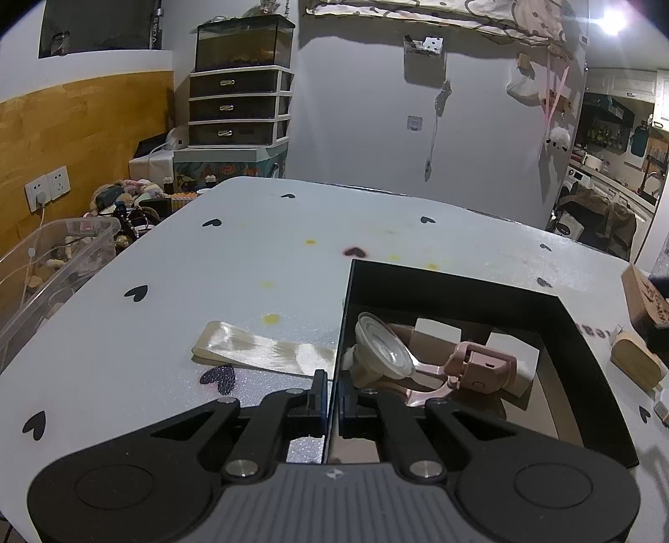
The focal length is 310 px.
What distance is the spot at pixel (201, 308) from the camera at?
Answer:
27.7 cm
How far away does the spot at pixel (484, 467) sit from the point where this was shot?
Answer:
5.5 cm
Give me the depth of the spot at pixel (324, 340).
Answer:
26.2 cm
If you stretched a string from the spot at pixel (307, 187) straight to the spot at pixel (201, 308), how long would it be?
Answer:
39.2 cm
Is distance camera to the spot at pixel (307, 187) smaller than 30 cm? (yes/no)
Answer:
No
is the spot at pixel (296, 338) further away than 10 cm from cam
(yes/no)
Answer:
Yes
